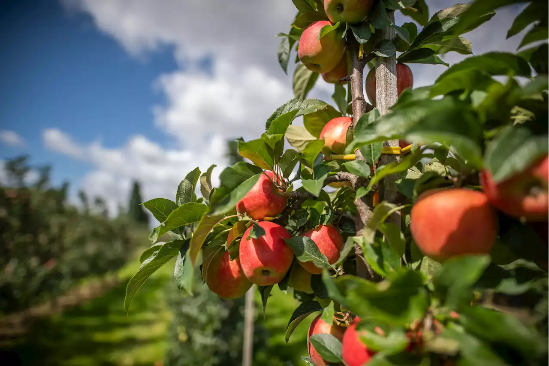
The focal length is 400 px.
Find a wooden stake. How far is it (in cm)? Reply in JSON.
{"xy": [384, 109], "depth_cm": 50.5}
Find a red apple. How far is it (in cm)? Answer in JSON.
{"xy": [453, 223], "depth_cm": 34.8}
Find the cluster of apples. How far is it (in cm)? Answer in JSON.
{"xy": [266, 247], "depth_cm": 50.7}
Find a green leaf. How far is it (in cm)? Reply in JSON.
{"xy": [492, 65], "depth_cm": 36.4}
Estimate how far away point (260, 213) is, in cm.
52.6
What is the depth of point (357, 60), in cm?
56.7
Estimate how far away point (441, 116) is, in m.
0.316
